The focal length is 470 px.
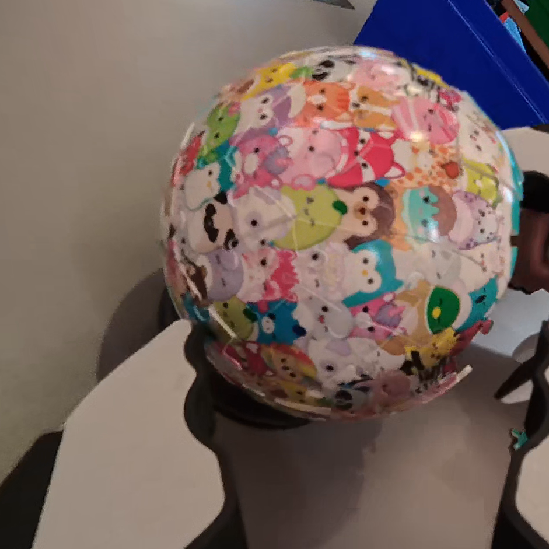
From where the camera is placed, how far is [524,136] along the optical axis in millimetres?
221

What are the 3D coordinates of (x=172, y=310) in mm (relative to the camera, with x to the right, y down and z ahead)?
(-39, 17, 206)

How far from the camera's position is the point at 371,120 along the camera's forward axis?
0.126 meters

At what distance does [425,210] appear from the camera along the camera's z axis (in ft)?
0.394

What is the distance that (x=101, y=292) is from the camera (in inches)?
7.87

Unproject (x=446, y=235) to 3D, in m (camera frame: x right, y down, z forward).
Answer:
(0.046, -0.010, 0.121)

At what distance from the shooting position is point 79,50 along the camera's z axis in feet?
0.916

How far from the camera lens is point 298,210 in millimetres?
122

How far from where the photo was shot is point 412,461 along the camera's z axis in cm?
22.7

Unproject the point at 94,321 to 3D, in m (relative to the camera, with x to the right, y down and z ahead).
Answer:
(-0.063, 0.020, 0.191)

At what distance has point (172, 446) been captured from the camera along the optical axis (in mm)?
84

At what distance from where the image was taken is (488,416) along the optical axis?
0.935ft
